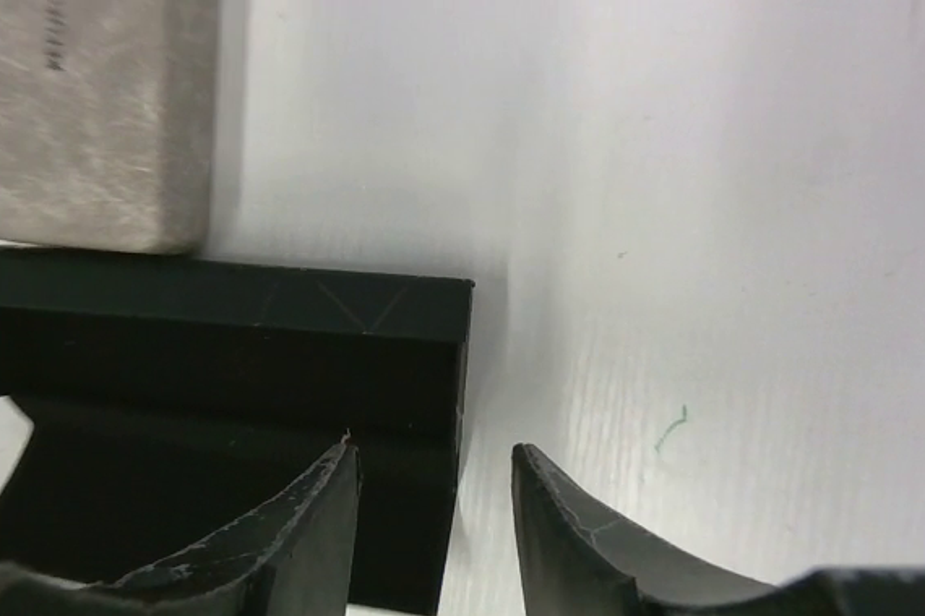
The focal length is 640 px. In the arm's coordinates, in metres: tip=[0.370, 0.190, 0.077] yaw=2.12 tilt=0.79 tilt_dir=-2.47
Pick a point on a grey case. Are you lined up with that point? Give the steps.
Grey case: at (88, 89)
Spot straight below the gripper: (452, 426)
Gap right in the image ~ -0.102 m
Gap up in the image ~ 0.096 m
Image right, in the arm's axes = (cos(yaw), sin(yaw)) = (cos(2.12), sin(2.12)) = (-0.522, 0.853)
Image up, in the arm's axes = (-sin(yaw), cos(yaw)) = (-0.853, -0.522)
Move = gap right * image right + gap up * image up = -0.102 * (-0.522, 0.853) + 0.096 * (-0.853, -0.522) = (-0.029, -0.137) m
New position = tip + move = (0.370, 0.190) + (-0.029, -0.137) = (0.341, 0.053) m
Distance to move = sqrt((-0.029)**2 + (-0.137)**2) = 0.140 m
Lined up (within 0.02 m)? 0.140 >= 0.02, so no
